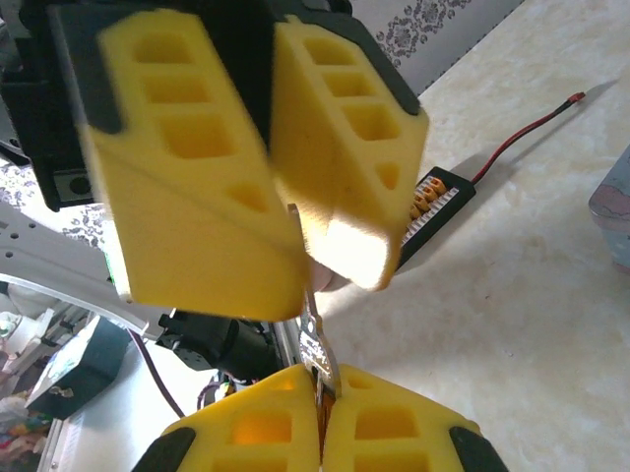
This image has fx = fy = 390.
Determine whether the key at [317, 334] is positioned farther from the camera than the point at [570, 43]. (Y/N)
N
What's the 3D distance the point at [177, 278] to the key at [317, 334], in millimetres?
Around 30 mm
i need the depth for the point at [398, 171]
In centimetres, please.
Around 7.3 cm
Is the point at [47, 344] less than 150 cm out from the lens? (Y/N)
Y
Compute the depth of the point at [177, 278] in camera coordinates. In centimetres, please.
Around 6.3 cm
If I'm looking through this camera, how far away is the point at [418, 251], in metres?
Around 0.444 m
